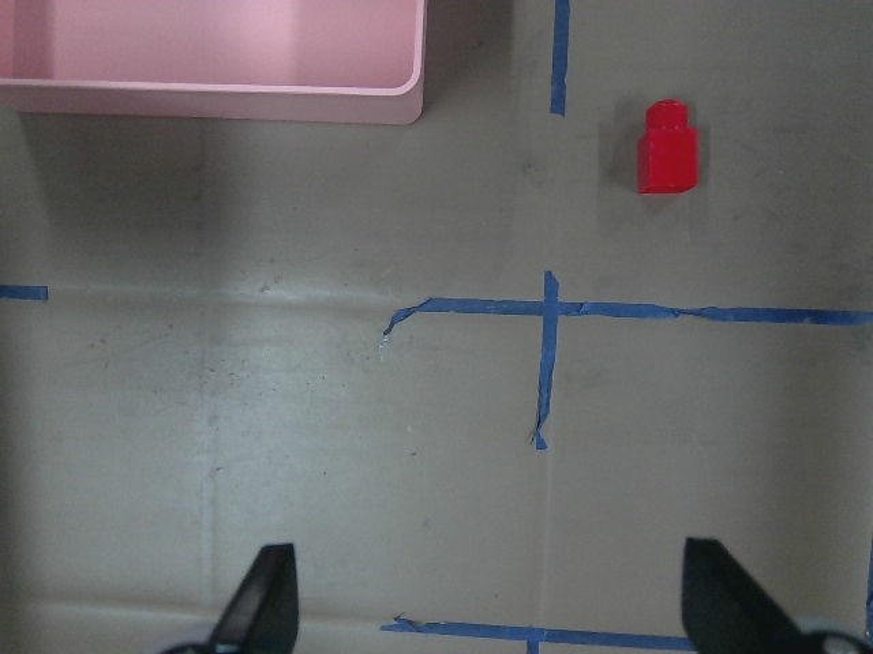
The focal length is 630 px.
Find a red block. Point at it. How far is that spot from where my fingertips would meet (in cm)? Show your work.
Where the fingertips would meet: at (485, 555), depth: about 16.0 cm
Red block: at (669, 146), depth: about 40.5 cm
Ahead = object depth - fingertip depth = 40.5 - 16.0 = 24.5 cm
Right of the fingertips: about 13.5 cm
Down from the fingertips: about -17.3 cm
Distance = sqrt(ahead^2 + right^2 + down^2) = sqrt(24.5^2 + 13.5^2 + (-17.3)^2) = 32.9 cm
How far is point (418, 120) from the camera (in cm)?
44.6
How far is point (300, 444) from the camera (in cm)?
46.9
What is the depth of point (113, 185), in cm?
46.5
